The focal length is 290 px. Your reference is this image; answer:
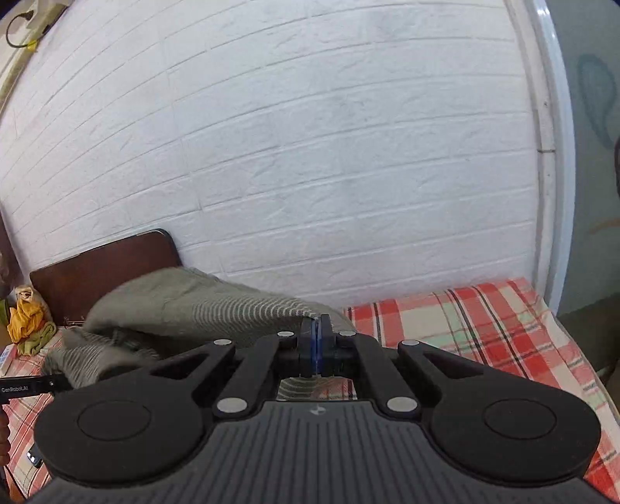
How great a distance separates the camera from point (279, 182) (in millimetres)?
481

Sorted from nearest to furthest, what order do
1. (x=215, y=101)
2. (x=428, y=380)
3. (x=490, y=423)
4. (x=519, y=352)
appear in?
1. (x=490, y=423)
2. (x=428, y=380)
3. (x=519, y=352)
4. (x=215, y=101)

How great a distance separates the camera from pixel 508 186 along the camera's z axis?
41.3 centimetres

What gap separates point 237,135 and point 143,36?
321 millimetres

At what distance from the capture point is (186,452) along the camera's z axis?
4.2cm

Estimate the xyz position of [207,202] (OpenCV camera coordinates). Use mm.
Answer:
(-196, -100, 516)

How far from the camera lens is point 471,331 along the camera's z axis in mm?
393

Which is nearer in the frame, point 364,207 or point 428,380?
point 428,380

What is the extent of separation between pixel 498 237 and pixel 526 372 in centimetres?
25.8

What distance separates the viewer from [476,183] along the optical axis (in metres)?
0.42

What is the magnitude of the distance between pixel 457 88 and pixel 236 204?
1.409ft

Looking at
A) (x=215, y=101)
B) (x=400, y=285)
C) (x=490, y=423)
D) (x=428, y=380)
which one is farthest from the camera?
(x=400, y=285)

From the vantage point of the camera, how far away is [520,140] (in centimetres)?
37.3

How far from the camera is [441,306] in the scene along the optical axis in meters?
0.47

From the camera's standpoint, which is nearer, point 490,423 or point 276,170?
point 490,423

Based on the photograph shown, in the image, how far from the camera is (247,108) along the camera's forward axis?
434 millimetres

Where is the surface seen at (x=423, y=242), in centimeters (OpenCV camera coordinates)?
(19.4, -2.4, 48.5)

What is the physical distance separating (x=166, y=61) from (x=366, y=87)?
0.37 metres

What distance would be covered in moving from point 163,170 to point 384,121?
0.41 metres

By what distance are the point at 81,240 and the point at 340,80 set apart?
0.75 meters

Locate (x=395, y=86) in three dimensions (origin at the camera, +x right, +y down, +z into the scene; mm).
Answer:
(127, -260, 383)

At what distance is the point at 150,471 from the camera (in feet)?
0.12

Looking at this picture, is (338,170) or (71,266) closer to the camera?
(338,170)
